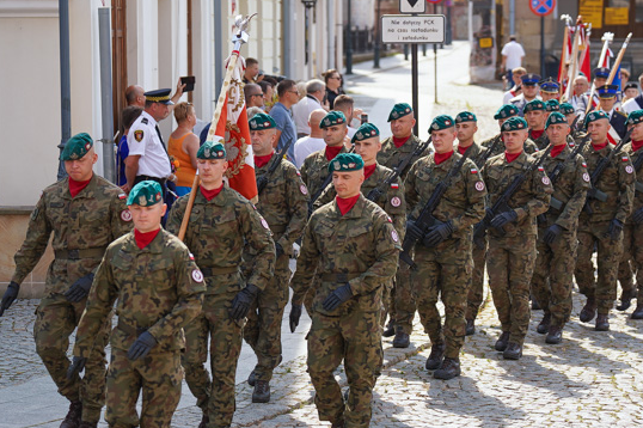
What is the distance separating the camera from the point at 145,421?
7.00 metres

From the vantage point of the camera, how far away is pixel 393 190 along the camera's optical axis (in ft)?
31.8

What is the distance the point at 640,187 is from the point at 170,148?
14.8 ft

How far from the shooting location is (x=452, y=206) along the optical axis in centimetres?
1023

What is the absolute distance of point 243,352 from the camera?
1101 centimetres

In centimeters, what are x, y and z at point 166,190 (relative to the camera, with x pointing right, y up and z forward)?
(-138, 21, 1201)

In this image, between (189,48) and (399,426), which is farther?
(189,48)

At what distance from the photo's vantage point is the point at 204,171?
8.22 meters

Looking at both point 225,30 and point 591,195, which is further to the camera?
point 225,30

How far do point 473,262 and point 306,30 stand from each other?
694 inches

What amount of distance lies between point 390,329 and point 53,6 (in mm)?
4752

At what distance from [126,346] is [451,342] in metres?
3.61

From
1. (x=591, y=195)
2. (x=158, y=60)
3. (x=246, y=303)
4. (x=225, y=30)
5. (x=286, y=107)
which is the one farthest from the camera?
(x=225, y=30)

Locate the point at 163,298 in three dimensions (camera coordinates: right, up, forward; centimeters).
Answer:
(-84, -45, 711)

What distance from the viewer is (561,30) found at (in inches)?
1664

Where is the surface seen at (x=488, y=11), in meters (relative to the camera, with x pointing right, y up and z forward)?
(9.11, 11.06, 73.36)

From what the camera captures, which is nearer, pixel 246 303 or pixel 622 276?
pixel 246 303

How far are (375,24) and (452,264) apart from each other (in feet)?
194

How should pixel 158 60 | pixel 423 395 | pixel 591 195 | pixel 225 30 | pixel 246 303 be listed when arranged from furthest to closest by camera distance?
1. pixel 225 30
2. pixel 158 60
3. pixel 591 195
4. pixel 423 395
5. pixel 246 303

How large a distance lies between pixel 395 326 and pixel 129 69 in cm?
623

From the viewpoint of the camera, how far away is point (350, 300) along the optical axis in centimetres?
804

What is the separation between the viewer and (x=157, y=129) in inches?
475

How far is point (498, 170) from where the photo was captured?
440 inches
